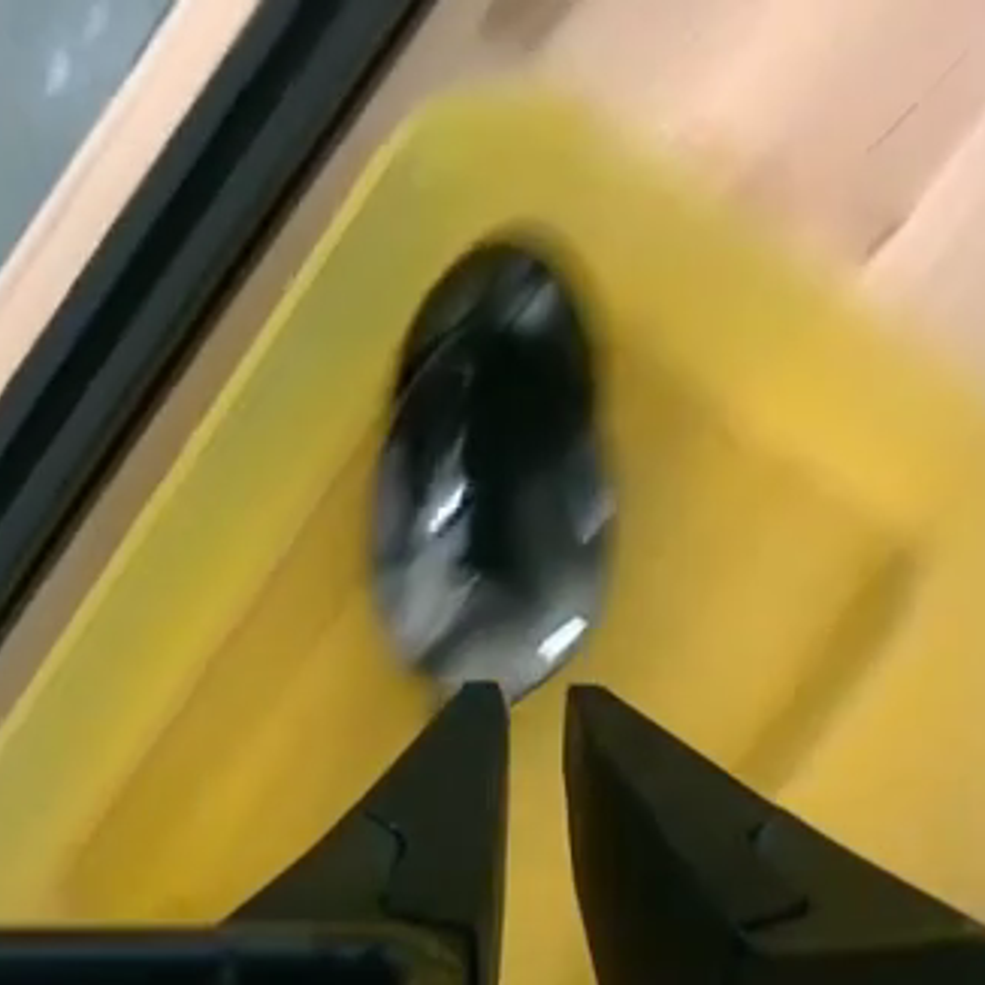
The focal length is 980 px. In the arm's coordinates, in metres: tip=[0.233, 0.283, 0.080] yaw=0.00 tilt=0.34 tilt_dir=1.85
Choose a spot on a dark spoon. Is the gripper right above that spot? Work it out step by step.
Dark spoon: at (500, 515)
Going straight down, the gripper lands at: (540, 646)
Gap right in the picture ≈ -0.008 m
Gap up in the picture ≈ 0.024 m
Picture right, in the arm's axes = (cos(yaw), sin(yaw)) = (cos(0.00), sin(0.00)) = (1.000, 0.000)
Picture up, in the arm's axes = (-sin(yaw), cos(yaw)) = (0.000, 1.000)
Move = gap right × picture right + gap up × picture up = -0.008 × (1.000, 0.000) + 0.024 × (0.000, 1.000) = (-0.008, 0.024) m
Goal = tip + move = (0.233, 0.283) + (-0.008, 0.024) = (0.225, 0.307) m
Distance to move = √((-0.008)² + 0.024²) = 0.025 m
Lined up (within 0.02 m)? 0.025 ≥ 0.02, so no
